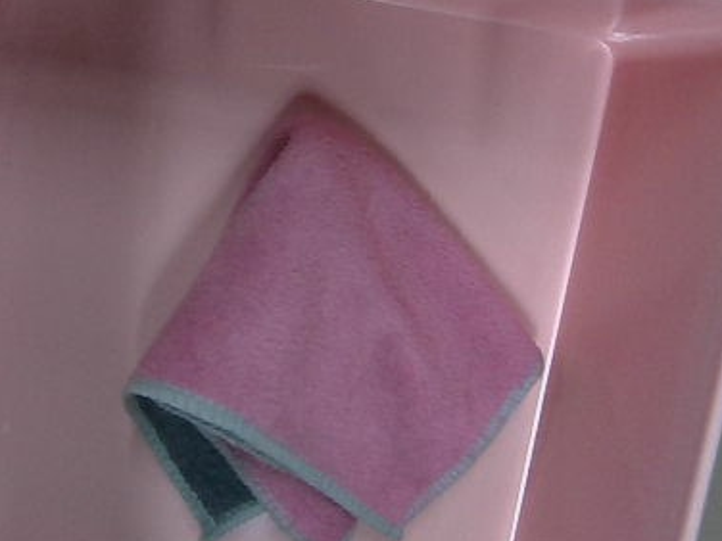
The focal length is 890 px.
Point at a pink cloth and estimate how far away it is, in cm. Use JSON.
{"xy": [346, 352], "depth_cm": 31.2}
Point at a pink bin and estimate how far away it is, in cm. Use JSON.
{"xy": [64, 48], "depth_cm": 31.7}
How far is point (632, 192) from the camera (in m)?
0.300
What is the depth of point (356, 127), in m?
0.326
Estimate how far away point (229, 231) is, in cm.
30.3
